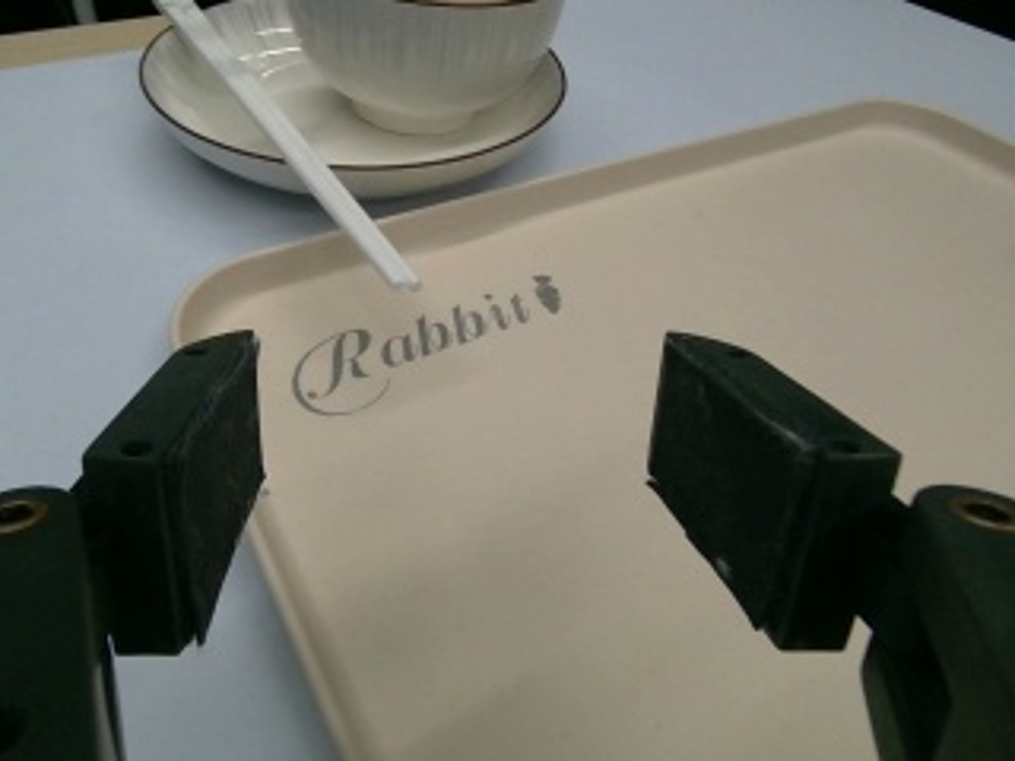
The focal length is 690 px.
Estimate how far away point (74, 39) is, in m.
0.381
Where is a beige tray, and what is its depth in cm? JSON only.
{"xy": [851, 239], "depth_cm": 27.9}
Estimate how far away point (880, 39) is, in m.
0.439
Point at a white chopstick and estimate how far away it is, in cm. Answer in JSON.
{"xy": [299, 153], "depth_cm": 23.2}
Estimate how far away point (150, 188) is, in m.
0.279
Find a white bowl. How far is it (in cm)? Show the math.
Pixel: (426, 58)
Edge pixels: (315, 66), (537, 66)
Size in pixels = 537 - 315 = 222 px
True size ≈ 8.8 cm
Distance = focal length · true size / size in pixels = 690 · 8.8 / 222 = 27.4 cm
